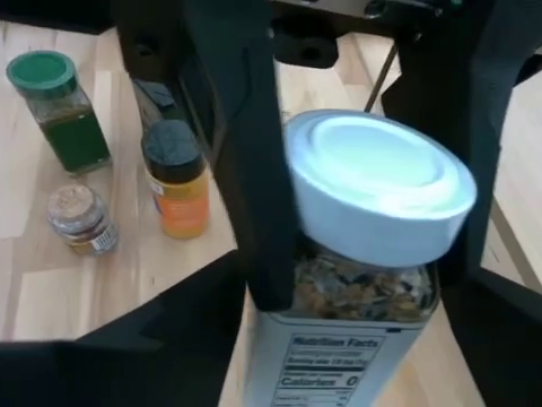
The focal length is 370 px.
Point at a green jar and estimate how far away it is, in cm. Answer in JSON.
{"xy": [42, 69], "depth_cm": 28.1}
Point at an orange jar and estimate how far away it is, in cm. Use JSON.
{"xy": [177, 174], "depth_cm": 26.3}
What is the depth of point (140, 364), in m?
0.051
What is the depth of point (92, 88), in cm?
41.7
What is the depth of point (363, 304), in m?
0.079
